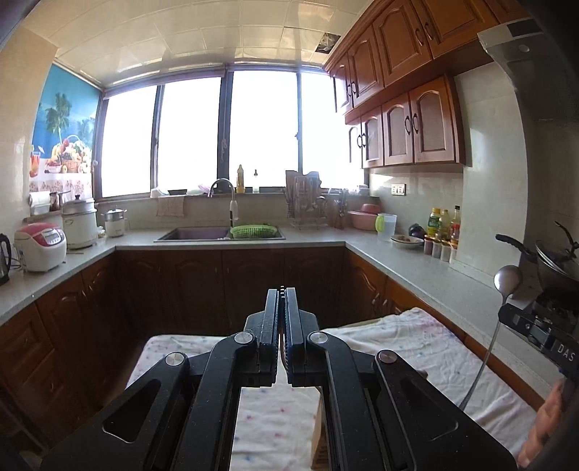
Work out how far the surface at <177, 224> is from the camera's viewpoint.
1.65 m

Which of these is closer to the viewer: the surface at <265, 162> or the surface at <283, 423>?
the surface at <283, 423>

Tell me how far into the scene the surface at <252, 64> sits, measured from the camera.
1.59 m

From where the camera stands, is the surface at <198, 349> or the surface at <243, 378> closer?
the surface at <243, 378>

How far is the surface at <138, 212> from me, looking through this camera?
1.60 m

how far is it the surface at <283, 423> to the surface at <177, 224>
1.65 m

